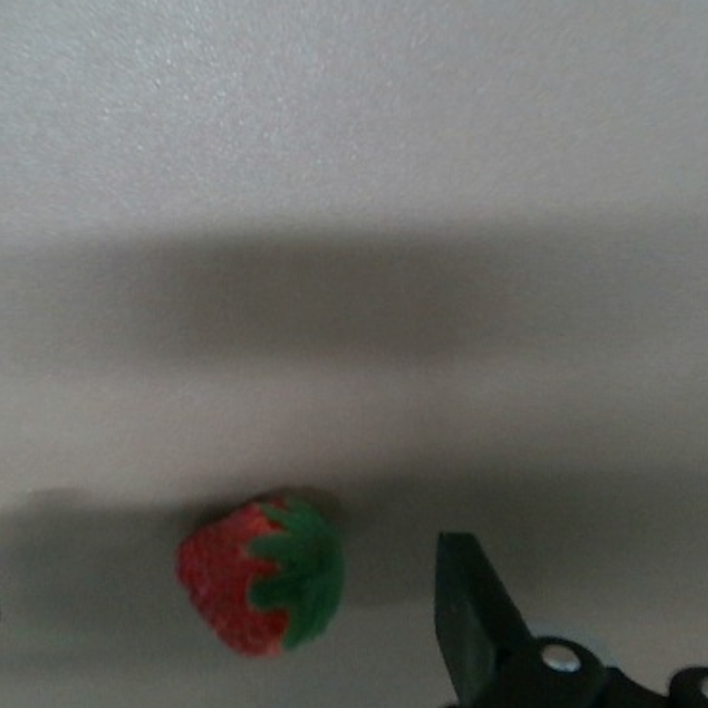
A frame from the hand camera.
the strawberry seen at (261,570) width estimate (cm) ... 3.2
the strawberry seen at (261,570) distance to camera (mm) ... 151
